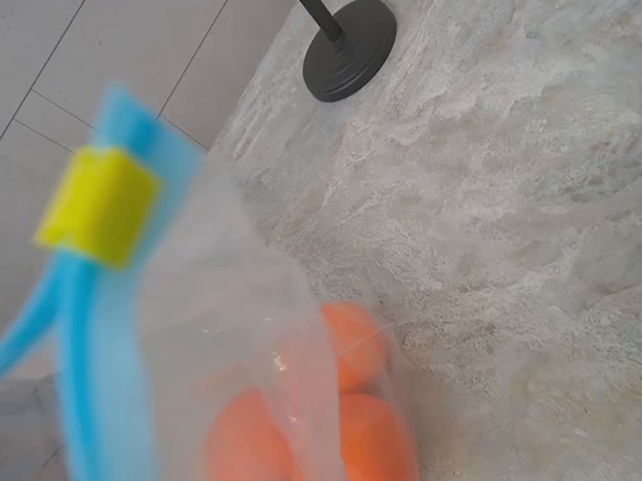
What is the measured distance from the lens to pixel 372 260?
0.372 meters

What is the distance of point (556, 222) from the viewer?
0.276 m

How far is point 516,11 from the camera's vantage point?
37.4 cm

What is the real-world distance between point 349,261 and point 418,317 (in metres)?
0.092

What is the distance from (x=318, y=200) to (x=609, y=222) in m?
0.272

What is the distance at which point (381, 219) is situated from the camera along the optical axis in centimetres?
38.4

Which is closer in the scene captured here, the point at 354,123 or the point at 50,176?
the point at 354,123

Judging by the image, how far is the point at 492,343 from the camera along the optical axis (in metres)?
0.273

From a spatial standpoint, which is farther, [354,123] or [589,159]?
[354,123]

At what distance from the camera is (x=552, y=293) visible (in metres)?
0.259

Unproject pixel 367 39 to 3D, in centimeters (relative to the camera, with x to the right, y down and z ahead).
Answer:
(5.2, -19.7, 47.6)

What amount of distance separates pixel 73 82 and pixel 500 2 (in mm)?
508

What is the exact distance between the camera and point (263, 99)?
60.4 cm

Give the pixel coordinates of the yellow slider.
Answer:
[99, 216]

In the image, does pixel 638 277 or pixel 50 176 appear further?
pixel 50 176

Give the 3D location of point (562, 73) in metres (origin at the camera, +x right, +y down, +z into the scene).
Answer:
(0.187, -0.121, 0.318)

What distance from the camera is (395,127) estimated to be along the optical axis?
16.46 inches

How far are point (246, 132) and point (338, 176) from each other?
0.659 feet
